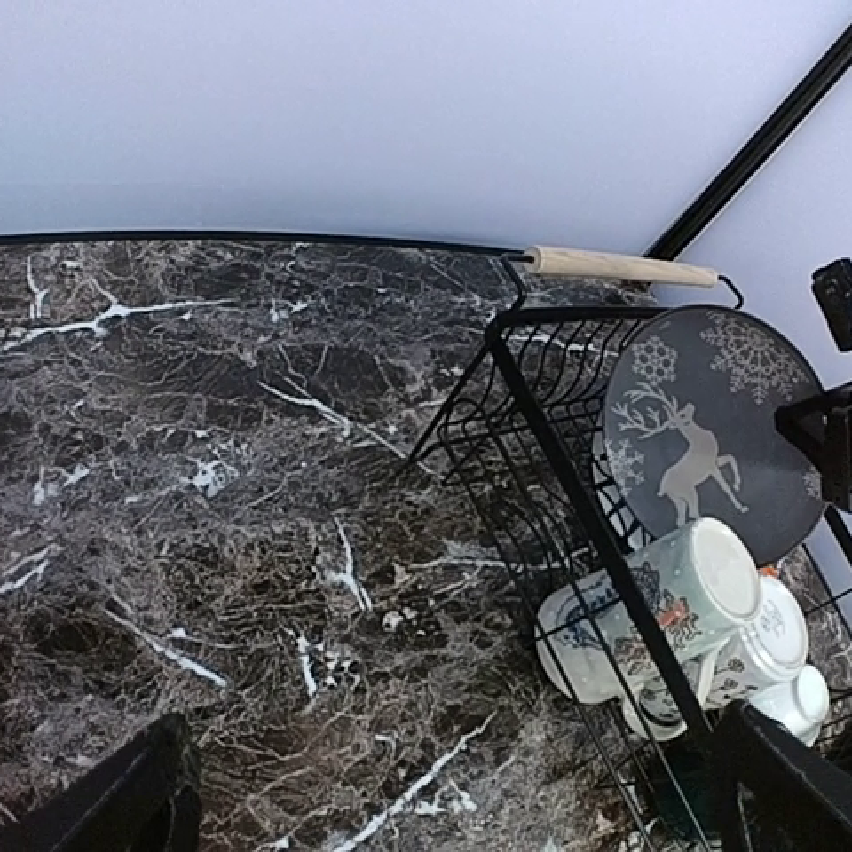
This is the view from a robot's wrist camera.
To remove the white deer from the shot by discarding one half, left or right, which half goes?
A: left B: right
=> B: right
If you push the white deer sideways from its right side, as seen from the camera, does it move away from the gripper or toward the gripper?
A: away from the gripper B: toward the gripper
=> B: toward the gripper
